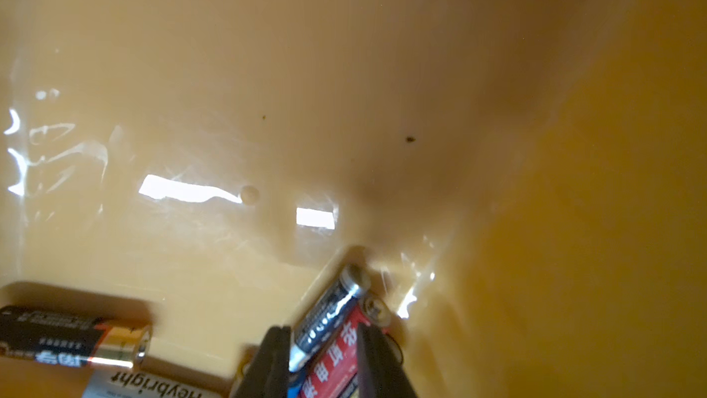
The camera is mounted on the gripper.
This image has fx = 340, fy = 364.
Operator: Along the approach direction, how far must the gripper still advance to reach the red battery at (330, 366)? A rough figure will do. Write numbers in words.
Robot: One centimetre
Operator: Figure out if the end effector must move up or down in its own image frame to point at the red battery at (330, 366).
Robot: Down
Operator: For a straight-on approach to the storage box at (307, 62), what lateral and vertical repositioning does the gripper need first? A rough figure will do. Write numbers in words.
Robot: Left by zero centimetres, up by seven centimetres
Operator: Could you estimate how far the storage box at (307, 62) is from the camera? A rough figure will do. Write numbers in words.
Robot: Nine centimetres
